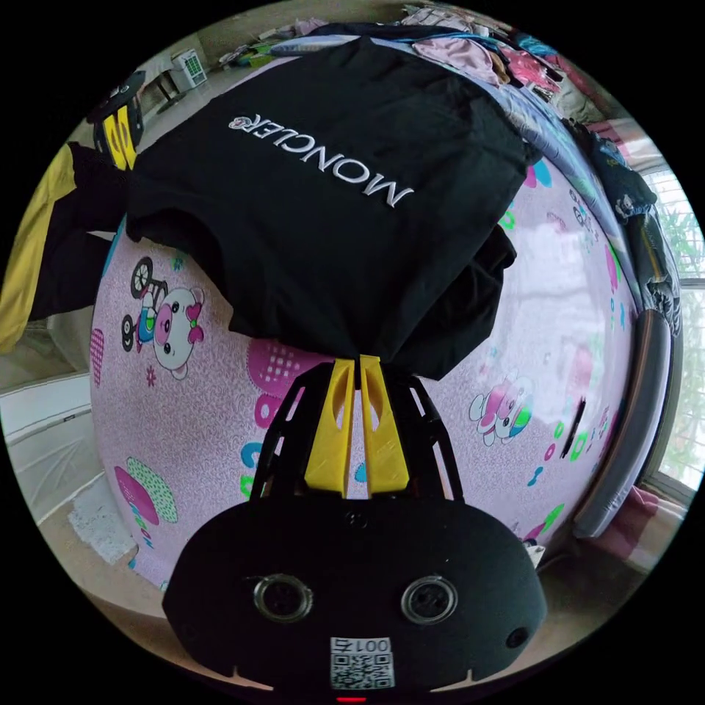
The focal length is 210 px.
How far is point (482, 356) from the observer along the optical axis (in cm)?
21.0
